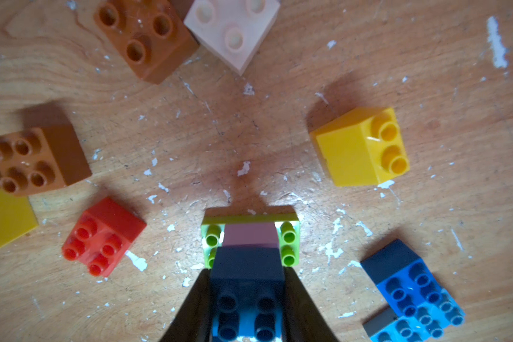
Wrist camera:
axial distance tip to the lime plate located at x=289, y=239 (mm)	27
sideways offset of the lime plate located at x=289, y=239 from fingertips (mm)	right 26
